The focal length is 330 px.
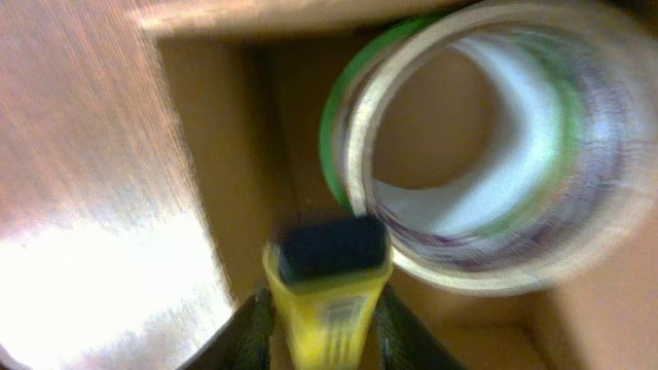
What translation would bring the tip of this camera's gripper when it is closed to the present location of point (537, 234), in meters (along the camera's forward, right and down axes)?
(0.020, 0.073, -0.017)

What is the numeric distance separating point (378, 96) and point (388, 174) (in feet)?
0.277

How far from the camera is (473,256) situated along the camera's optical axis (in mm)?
120

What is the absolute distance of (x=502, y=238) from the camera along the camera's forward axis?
0.121 metres

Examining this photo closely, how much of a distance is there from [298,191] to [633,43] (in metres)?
0.147

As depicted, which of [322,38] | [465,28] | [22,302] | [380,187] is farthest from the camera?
[22,302]

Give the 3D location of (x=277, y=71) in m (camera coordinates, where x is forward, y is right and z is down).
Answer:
(0.167, -0.025, -0.056)

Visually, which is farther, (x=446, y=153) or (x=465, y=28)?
(x=446, y=153)

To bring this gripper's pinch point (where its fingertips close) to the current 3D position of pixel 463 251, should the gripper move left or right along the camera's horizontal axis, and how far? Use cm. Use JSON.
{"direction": "right", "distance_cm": 5.1}

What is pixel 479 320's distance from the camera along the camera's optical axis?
0.688 ft

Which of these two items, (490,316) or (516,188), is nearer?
(516,188)

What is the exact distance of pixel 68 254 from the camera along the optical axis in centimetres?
22.7

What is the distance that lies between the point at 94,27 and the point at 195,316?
189 mm

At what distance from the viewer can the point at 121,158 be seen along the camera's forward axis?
0.196 m

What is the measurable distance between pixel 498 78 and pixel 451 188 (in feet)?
0.188

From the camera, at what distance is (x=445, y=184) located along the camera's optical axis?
0.179 meters

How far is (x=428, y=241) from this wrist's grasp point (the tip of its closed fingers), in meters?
0.054

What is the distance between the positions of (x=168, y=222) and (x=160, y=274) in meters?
0.043

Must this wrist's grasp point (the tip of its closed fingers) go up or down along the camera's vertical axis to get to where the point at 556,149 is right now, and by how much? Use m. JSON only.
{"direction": "up", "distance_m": 0.047}

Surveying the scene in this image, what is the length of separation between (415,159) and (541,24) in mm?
90

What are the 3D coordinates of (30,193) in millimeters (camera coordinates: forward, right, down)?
(212, -190, 6)

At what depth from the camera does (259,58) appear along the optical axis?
6.25 inches

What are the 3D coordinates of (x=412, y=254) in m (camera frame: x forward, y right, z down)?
(0.119, 0.031, 0.025)

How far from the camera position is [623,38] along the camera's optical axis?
87 millimetres

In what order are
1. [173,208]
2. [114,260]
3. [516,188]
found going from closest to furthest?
[516,188], [173,208], [114,260]

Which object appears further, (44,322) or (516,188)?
(44,322)

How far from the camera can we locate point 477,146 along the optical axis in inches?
6.65
